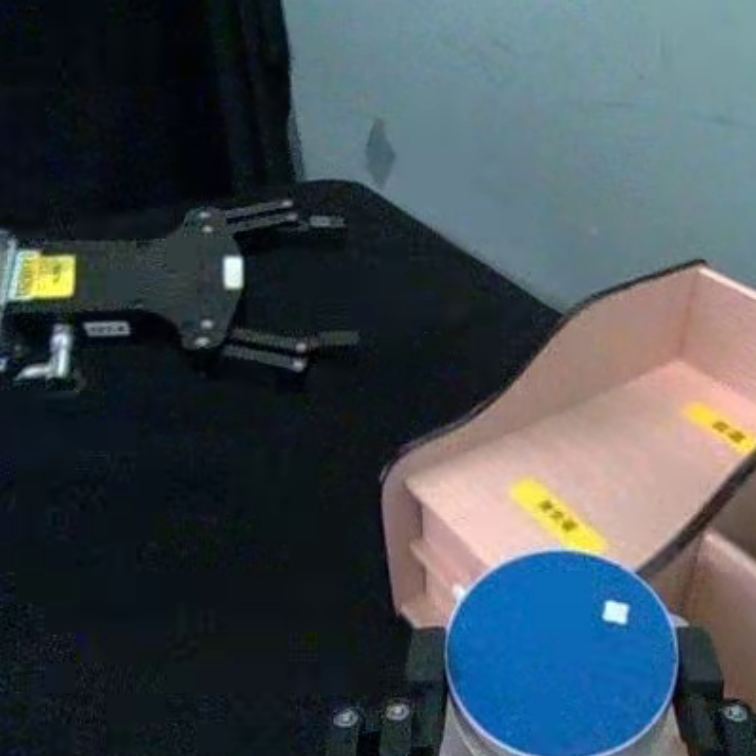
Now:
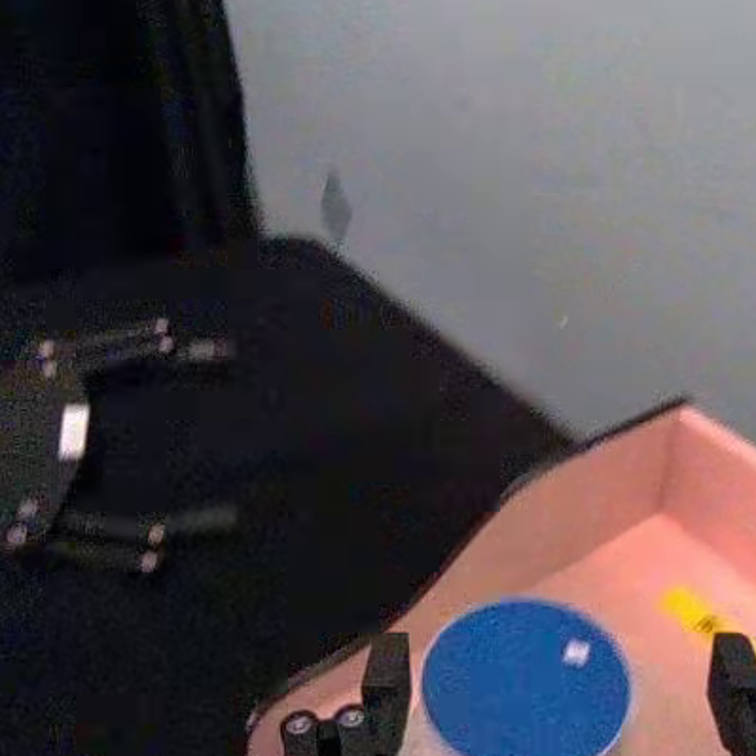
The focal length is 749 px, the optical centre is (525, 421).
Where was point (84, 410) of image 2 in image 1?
[238, 259]
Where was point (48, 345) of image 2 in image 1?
[204, 214]
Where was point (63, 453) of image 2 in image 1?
[228, 288]
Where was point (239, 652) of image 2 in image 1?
[338, 484]
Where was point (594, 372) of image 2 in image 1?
[619, 278]
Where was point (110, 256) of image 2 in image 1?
[171, 206]
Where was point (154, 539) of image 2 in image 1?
[300, 349]
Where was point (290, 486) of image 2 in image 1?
[364, 372]
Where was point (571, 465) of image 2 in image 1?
[618, 296]
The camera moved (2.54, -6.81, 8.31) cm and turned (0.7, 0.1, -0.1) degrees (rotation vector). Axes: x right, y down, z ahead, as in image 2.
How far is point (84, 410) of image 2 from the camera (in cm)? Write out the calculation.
Match in image 1: (238, 259)
Lens distortion: small
With the camera's turn undone = (238, 259) rotated by (-0.7, -0.1, 0.1) degrees = (238, 268)
Parallax in x = 238 - 84 = 154 px
Pixels from centre = 238 - 525 = -287 px
Depth = (focal length × move right - pixels from centre × move ahead) / parallax = (749 × 2.54 - (-287) × 8.31) / 154 = (1902.46 - (-2384.97)) / 154 = 4287.43 / 154 = 27.8 cm
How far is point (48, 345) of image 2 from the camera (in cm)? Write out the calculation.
Match in image 1: (204, 214)
Lens distortion: small
With the camera's turn undone = (204, 214) rotated by (-0.7, -0.1, 0.1) degrees = (204, 223)
Parallax in x = 204 - 48 = 156 px
Pixels from centre = 204 - 525 = -321 px
Depth = (focal length × move right - pixels from centre × move ahead) / parallax = (749 × 2.54 - (-321) × 8.31) / 156 = (1902.46 - (-2667.51)) / 156 = 4569.97 / 156 = 29.3 cm
